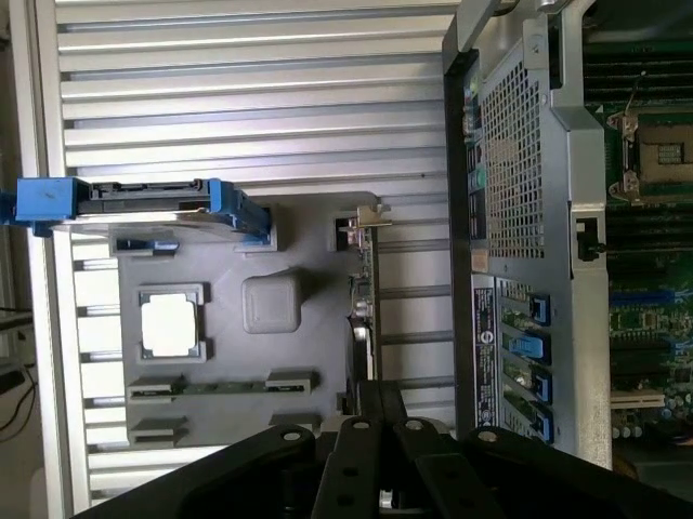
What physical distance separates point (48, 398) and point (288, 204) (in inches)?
10.36

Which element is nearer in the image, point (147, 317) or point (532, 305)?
point (532, 305)

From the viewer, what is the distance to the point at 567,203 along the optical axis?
7.56 inches

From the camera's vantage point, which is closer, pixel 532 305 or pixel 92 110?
pixel 532 305

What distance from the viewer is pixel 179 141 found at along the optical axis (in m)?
0.36

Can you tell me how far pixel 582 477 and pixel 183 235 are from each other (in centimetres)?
27.3

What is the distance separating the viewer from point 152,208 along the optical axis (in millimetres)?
206

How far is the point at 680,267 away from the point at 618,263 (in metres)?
0.05

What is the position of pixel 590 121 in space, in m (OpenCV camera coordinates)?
(0.112, -0.066, 0.194)

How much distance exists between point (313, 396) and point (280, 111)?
24.3 cm

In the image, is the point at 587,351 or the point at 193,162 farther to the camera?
the point at 193,162

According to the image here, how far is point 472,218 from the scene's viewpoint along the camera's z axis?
336 mm

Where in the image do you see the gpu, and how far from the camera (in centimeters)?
[363, 297], 29.0 centimeters

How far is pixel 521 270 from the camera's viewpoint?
24.9cm

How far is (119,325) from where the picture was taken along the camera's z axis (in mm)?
361

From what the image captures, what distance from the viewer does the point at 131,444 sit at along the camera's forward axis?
0.34 meters

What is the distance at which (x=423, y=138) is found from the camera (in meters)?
0.36

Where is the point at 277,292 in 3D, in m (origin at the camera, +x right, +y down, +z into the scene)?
(-0.035, 0.014, 0.217)
